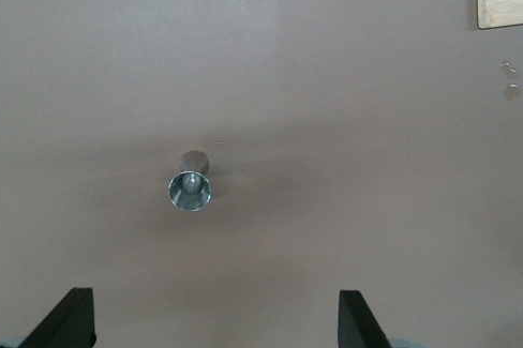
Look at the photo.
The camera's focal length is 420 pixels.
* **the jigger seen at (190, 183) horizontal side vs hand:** Left
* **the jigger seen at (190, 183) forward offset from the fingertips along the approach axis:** 37.9 cm
